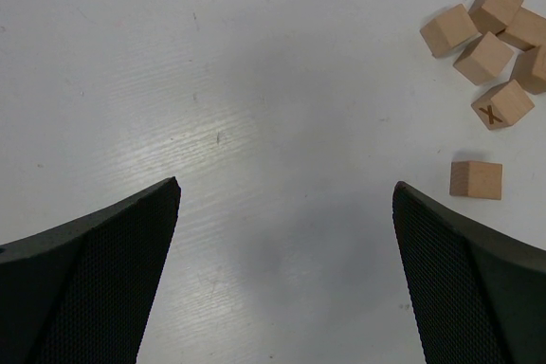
If this photo were printed on thin paper, held up to a light and viewed from the back, on which side would the cube @ (449, 28) be: right or left? Format: JSON
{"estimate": "left"}
Should the operator aim the camera further left or right to frame the cube @ (449, 28) in the middle? Format: JSON
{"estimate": "right"}
